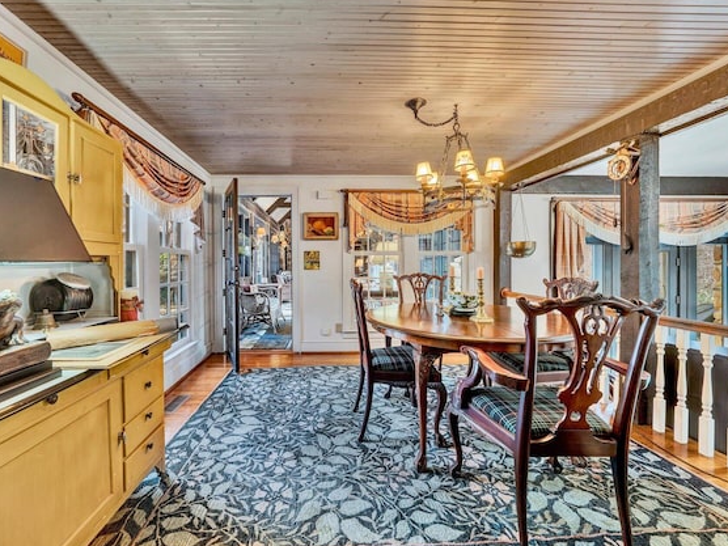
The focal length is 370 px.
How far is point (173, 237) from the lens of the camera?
3718mm

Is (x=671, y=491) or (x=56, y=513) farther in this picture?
(x=671, y=491)

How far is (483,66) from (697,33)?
101 cm

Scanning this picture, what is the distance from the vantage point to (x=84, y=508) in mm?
1285

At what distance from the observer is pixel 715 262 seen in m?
5.53

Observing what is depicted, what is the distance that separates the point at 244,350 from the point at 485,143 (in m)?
3.92

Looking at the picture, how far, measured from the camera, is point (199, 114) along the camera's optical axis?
9.07ft

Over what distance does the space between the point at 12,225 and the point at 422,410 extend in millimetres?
1968

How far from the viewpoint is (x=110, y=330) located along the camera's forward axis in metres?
1.59

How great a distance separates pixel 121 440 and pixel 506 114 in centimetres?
322

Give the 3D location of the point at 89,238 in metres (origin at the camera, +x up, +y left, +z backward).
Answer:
(0.17, 1.34, -1.74)

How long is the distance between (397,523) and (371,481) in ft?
1.09

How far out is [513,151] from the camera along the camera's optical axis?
3873mm

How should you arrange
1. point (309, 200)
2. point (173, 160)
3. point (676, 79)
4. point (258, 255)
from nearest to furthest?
point (676, 79) → point (173, 160) → point (309, 200) → point (258, 255)

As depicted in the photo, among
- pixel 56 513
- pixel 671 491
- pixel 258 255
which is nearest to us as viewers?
pixel 56 513

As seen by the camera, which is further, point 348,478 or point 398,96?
point 398,96

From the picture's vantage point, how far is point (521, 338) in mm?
1856

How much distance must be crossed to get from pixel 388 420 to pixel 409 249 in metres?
2.73

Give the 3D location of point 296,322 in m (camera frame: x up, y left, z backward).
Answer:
(-0.65, 0.90, -4.82)

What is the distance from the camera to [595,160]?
11.2 feet

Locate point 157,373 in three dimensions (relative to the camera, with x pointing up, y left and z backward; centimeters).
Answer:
(-51, 106, -184)

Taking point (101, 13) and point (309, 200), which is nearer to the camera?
point (101, 13)

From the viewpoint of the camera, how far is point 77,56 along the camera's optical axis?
76.7 inches
